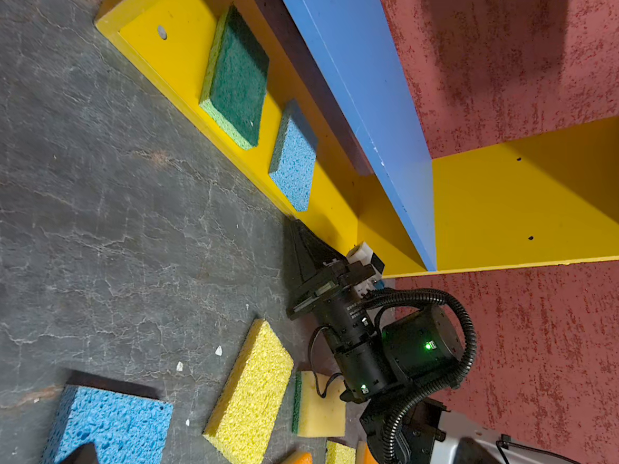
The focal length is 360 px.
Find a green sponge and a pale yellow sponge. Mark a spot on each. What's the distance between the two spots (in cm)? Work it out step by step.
Green sponge: pixel (233, 95), depth ≈ 34.0 cm
Pale yellow sponge: pixel (240, 427), depth ≈ 32.4 cm
Difference in the image plane ≈ 28.9 cm
Depth difference = 34.0 - 32.4 = 1.6 cm
Straight-line distance = √(difference in the image plane² + depth difference²) = √(28.9² + 1.6²) = 28.9 cm
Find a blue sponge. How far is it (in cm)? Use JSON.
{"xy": [117, 421], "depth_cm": 22.7}
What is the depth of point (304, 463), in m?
0.404
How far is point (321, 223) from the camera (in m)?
0.526
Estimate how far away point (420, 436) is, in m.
0.348
